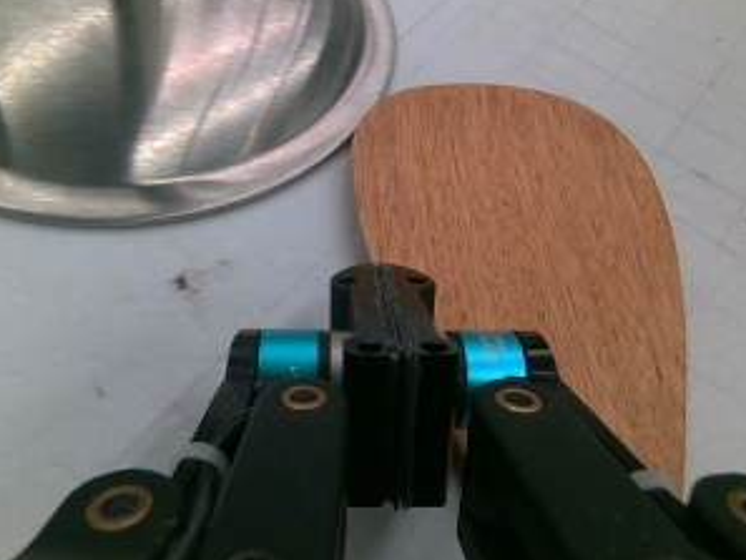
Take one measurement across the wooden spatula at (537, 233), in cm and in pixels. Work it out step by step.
Real size ≈ 8.6 cm
Endpoints: (364, 119), (685, 331)
Size in the image = √((685 - 364)² + (331 - 119)²) = 385 px
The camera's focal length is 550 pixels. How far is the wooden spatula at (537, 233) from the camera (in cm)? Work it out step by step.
Distance from the camera = focal length × real size / size in the image = 550 × 8.6 / 385 = 12.3 cm
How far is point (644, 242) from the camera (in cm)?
11.4
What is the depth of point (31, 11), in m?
0.142
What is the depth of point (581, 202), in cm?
11.9
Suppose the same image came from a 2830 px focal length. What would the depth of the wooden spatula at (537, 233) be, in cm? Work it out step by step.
Distance from the camera = focal length × real size / size in the image = 2830 × 8.6 / 385 = 63.2 cm
